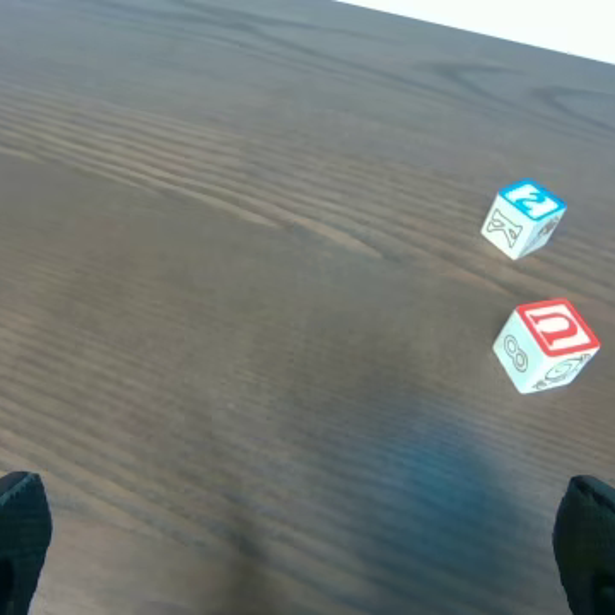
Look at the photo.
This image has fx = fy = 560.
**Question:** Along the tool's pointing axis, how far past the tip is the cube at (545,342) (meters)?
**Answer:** approximately 0.143 m

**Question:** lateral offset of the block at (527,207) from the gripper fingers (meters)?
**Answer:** 0.128 m right

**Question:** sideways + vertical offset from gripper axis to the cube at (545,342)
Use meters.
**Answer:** 0.111 m right; 0.049 m down

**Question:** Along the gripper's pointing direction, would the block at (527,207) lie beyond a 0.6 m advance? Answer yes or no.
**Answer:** no

